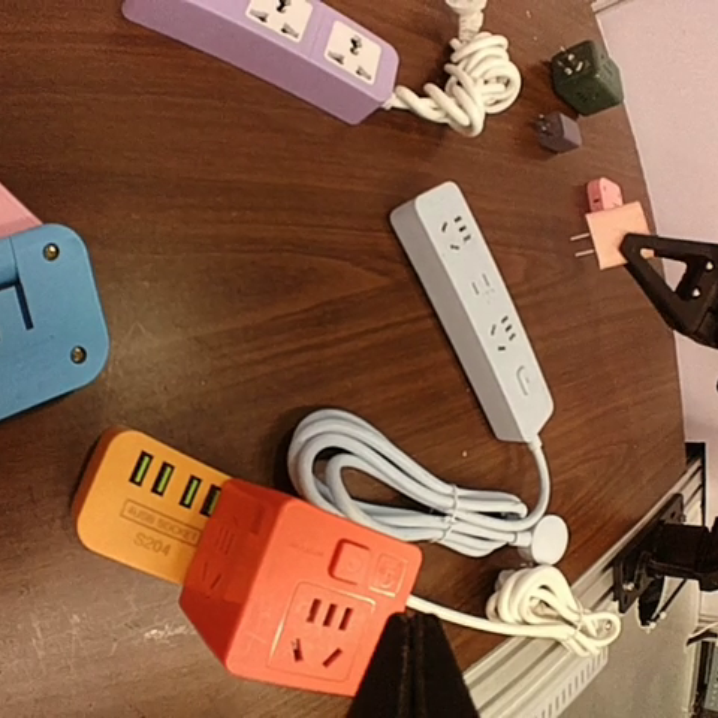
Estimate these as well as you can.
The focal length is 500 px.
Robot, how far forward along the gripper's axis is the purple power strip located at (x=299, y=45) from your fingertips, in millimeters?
209
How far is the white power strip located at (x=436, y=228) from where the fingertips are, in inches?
9.2
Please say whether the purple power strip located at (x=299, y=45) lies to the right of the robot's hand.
nope
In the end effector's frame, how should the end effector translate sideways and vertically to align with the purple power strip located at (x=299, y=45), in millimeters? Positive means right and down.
(-60, -151)
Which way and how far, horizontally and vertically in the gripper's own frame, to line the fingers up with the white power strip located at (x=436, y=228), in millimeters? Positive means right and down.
(13, -46)
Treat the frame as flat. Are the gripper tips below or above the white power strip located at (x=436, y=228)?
below
